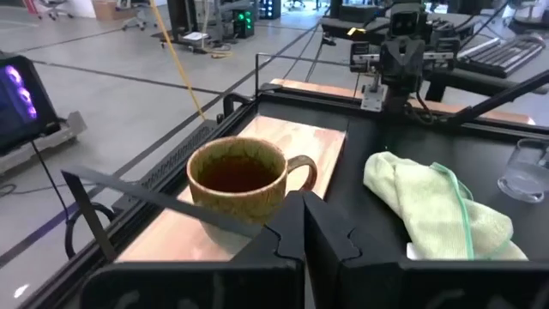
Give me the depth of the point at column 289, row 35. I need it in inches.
About 196 inches.

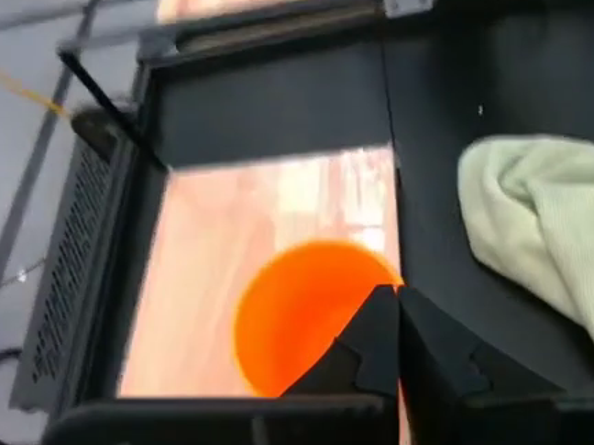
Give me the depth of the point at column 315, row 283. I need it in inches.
About 10 inches.

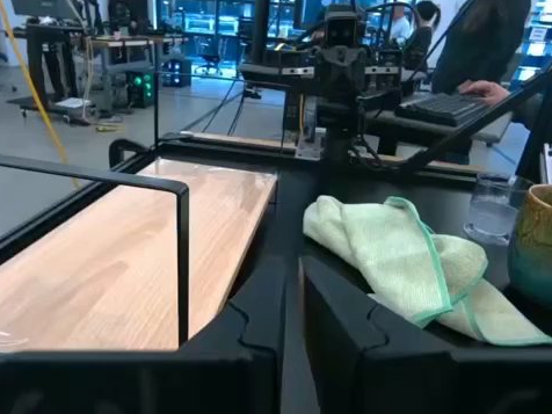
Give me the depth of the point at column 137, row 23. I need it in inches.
About 170 inches.

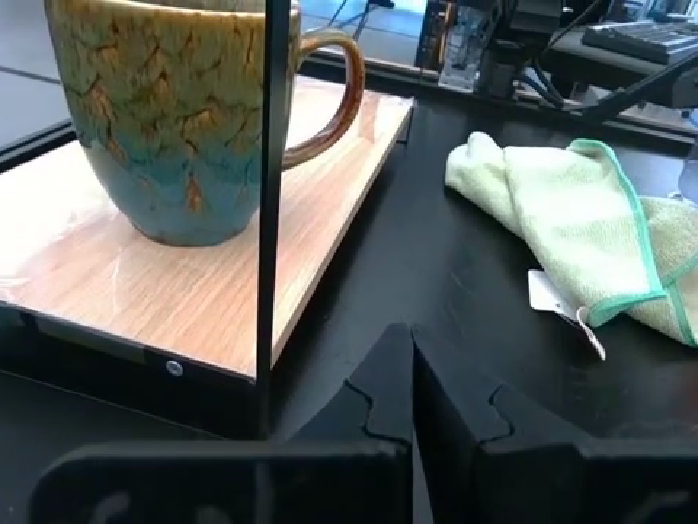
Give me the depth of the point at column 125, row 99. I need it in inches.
About 7 inches.

